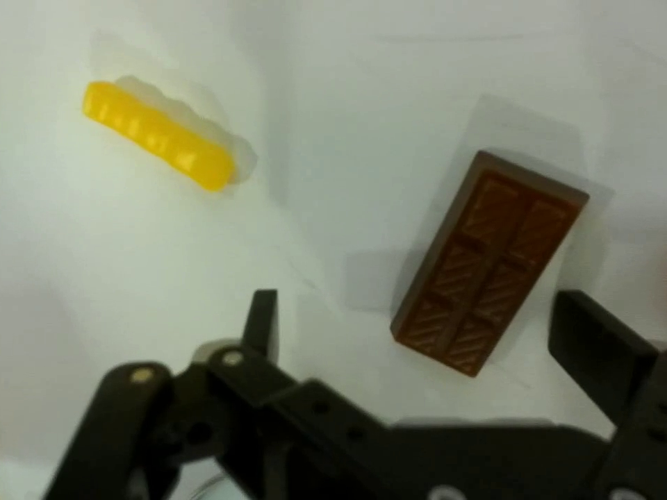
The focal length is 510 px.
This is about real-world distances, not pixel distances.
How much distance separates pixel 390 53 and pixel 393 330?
0.289 feet

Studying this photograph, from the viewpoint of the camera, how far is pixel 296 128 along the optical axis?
0.166 m

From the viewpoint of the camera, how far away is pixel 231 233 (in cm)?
18.5

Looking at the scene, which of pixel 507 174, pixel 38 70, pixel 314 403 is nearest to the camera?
pixel 314 403

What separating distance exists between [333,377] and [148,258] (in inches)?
3.39

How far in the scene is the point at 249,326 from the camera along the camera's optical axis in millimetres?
131

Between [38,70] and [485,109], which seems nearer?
[485,109]

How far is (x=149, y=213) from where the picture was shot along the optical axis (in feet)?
0.626

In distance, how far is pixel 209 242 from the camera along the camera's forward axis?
0.620 feet

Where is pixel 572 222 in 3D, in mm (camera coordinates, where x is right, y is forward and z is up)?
(64, 140, 7)

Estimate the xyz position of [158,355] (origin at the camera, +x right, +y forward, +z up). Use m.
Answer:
(-0.075, 0.215, -0.045)

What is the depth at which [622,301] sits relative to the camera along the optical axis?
16.1cm

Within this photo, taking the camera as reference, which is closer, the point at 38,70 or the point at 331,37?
the point at 331,37

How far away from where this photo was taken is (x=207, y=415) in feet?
0.366

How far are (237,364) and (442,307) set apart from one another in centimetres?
7.2

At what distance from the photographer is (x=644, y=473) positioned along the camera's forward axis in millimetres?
75

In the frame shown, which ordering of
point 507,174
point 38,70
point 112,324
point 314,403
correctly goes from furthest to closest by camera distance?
point 112,324, point 38,70, point 507,174, point 314,403

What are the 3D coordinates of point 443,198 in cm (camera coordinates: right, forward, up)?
(3.5, 16.3, 1.6)

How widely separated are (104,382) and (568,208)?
12.2 cm

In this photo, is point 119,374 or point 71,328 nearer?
point 119,374

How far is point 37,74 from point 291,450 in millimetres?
167

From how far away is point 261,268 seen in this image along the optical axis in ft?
0.615

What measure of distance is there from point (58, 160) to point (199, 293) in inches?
2.92
